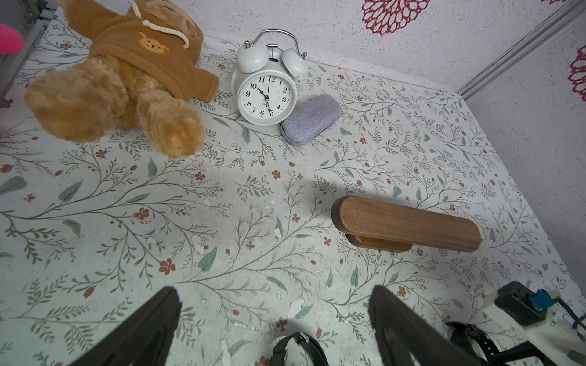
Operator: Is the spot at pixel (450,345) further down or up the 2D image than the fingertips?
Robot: down
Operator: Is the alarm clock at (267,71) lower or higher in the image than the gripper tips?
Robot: higher
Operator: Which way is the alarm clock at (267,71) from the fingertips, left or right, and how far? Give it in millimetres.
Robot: 16 millimetres left
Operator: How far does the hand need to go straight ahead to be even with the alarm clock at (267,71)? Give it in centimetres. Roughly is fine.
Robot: 26 centimetres
